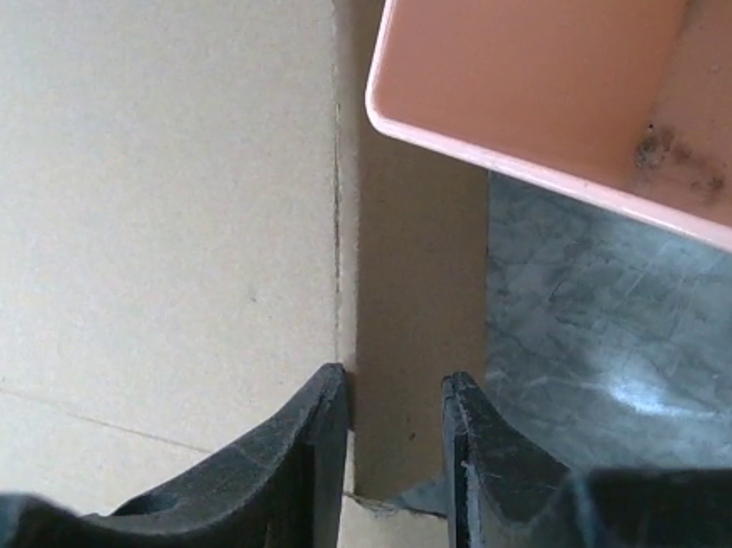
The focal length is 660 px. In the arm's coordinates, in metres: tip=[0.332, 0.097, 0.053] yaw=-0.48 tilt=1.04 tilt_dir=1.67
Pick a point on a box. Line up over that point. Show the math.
Box: pixel (722, 74)
Spot straight below the gripper: (536, 352)
Error right in the picture ≈ 0.049 m
Error up in the picture ≈ 0.067 m
Picture right, in the arm's axes = (cos(yaw), sin(yaw)) = (cos(-0.48), sin(-0.48)) = (0.887, -0.462)
Picture up, in the arm's axes = (-sin(yaw), cos(yaw)) = (0.462, 0.887)
Move = error right × picture right + error up × picture up = 0.049 × (0.887, -0.462) + 0.067 × (0.462, 0.887) = (0.074, 0.037) m
Goal = tip + move = (0.332, 0.097) + (0.074, 0.037) = (0.406, 0.134) m
Distance to move = √(0.074² + 0.037²) = 0.083 m
Lined up to begin with (within 0.02 m)? 0.083 ≥ 0.02, so no
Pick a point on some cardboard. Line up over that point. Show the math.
Cardboard: pixel (175, 222)
Spot straight below the gripper: (536, 352)
Error right in the picture ≈ -0.071 m
Error up in the picture ≈ 0.036 m
Picture right, in the arm's axes = (cos(yaw), sin(yaw)) = (cos(-0.48), sin(-0.48)) = (0.887, -0.462)
Picture up, in the arm's axes = (-sin(yaw), cos(yaw)) = (0.462, 0.887)
Move = error right × picture right + error up × picture up = -0.071 × (0.887, -0.462) + 0.036 × (0.462, 0.887) = (-0.046, 0.065) m
Goal = tip + move = (0.332, 0.097) + (-0.046, 0.065) = (0.286, 0.162) m
Distance to move = √((-0.046)² + 0.065²) = 0.080 m
Lined up to begin with (within 0.02 m)? 0.080 ≥ 0.02, so no
